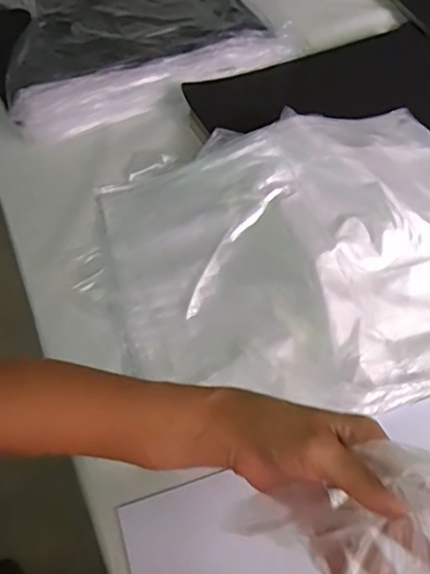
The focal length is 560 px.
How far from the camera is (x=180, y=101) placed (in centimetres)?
99.8

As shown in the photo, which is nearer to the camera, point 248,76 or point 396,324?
point 396,324

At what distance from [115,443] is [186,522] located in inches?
11.03

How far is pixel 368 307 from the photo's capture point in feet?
2.359

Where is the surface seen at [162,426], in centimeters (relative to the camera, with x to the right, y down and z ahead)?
(-3.2, 8.7, 35.7)

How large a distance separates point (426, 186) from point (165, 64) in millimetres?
507

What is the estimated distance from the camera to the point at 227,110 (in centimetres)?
100.0

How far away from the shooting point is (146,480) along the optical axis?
0.607 m

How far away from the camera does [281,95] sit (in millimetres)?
1031

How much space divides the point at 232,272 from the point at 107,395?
0.407 m

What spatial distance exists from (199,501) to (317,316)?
0.850 feet

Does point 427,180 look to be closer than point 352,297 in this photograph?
No

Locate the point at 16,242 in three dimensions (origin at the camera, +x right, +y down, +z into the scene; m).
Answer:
(-0.284, -0.064, 0.827)

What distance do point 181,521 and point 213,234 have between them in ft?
1.228

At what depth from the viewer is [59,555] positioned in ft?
4.421

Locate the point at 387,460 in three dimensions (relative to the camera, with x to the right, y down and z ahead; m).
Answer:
(0.093, 0.093, 0.297)

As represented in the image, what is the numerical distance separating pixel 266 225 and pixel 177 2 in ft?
1.952

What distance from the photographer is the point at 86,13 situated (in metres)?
1.085

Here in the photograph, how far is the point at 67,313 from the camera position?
2.434 ft

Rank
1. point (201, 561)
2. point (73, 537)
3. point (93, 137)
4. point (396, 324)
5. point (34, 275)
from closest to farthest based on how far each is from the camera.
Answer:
point (201, 561)
point (396, 324)
point (34, 275)
point (93, 137)
point (73, 537)

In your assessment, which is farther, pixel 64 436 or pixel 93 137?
pixel 93 137

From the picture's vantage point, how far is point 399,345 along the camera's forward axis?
699mm

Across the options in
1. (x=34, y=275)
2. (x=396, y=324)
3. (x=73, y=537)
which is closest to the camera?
(x=396, y=324)
